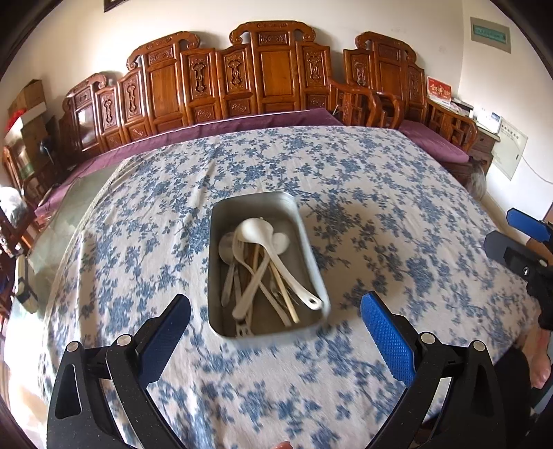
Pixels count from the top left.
1. Can you tell how far the point at (198,88) is from the camera?
100.6 cm
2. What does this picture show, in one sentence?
It shows a grey tray of utensils on a floral-covered table, with black gripper fingers in front and carved wooden seating behind.
3. I want to know how far the white ladle near (273,252) is from the camera.
27.8 cm
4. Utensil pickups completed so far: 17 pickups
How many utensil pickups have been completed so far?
17 pickups have been completed so far.
5. From this vantage point, how far off is the point at (268,341)?
19.5 cm
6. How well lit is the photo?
Bright and evenly lit
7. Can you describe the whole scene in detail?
A grey tray holding several spoon-like utensils sits on a table covered with a blue and white floral cloth. Behind the table are carved wooden seats with purple cushions against a pale wall. Black gripper fingers reach in from the bottom edge, and a black and blue device is visible at the right.
